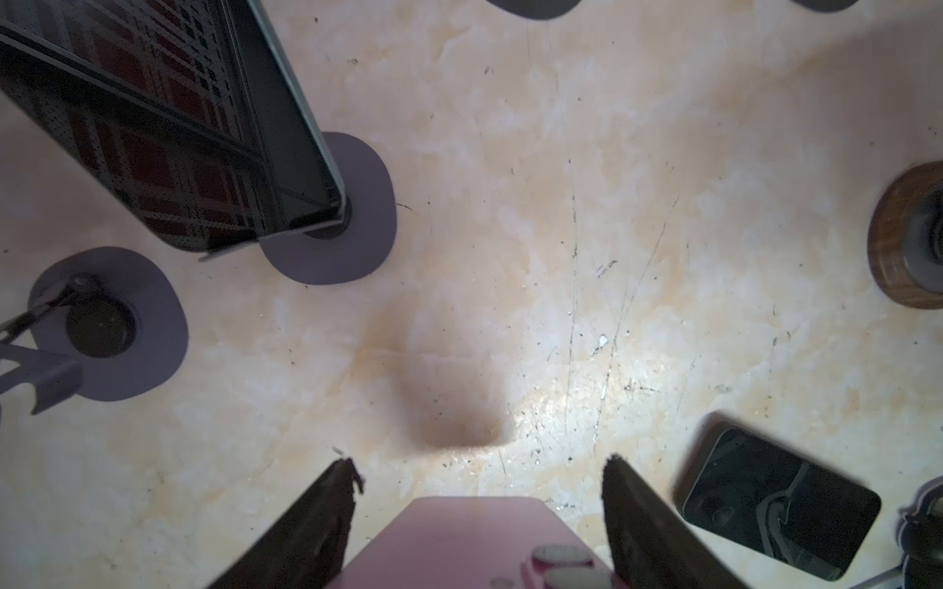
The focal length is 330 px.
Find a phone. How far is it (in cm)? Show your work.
Position in the image: (767, 499)
Opposite edges: (759, 551), (803, 458)
Size in the image = sqrt((803 - 759)^2 + (551 - 458)^2) = 103 px
True size: about 7.0 cm
Distance = focal length * true size / size in the image = 330 * 7.0 / 103 = 22.4 cm
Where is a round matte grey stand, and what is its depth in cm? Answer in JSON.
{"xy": [335, 260], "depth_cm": 20.1}
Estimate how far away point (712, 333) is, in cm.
22.6
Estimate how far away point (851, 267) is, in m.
0.228
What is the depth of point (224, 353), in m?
0.203
